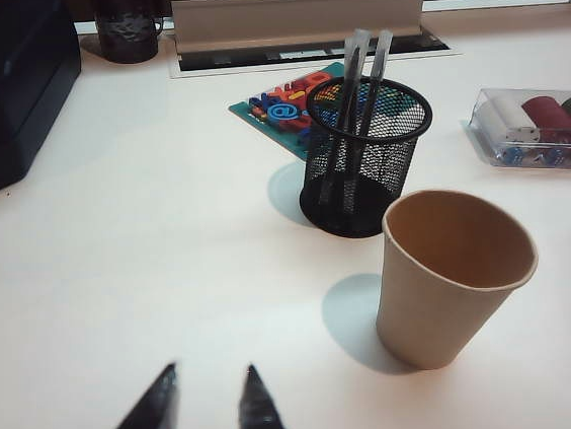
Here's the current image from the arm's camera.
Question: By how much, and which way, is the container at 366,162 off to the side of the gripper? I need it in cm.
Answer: Maybe 8.5cm to the right.

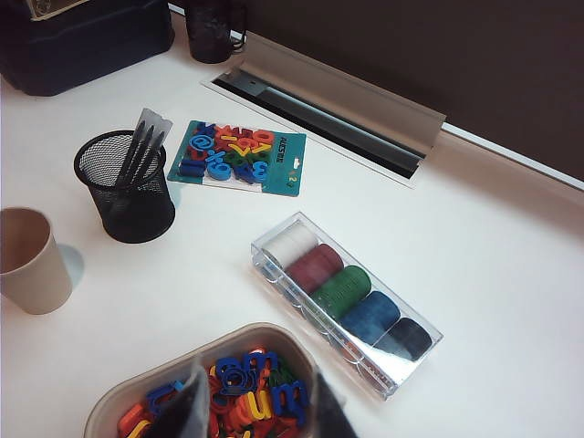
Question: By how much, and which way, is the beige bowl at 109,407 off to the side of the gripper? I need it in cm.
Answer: Maybe 14.6cm to the left.

